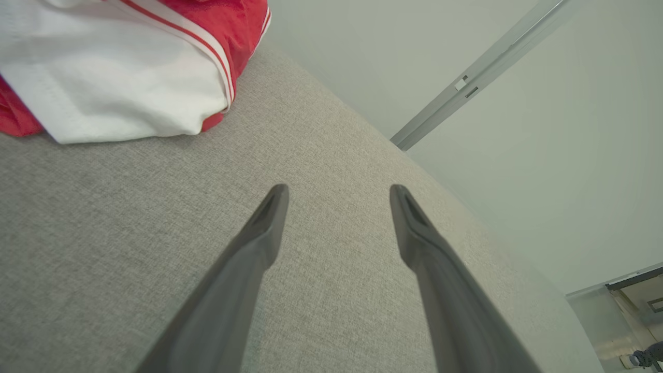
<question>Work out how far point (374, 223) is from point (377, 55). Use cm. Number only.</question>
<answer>53.5</answer>
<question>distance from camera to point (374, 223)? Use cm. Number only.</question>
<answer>25.8</answer>
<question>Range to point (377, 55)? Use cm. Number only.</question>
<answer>64.8</answer>
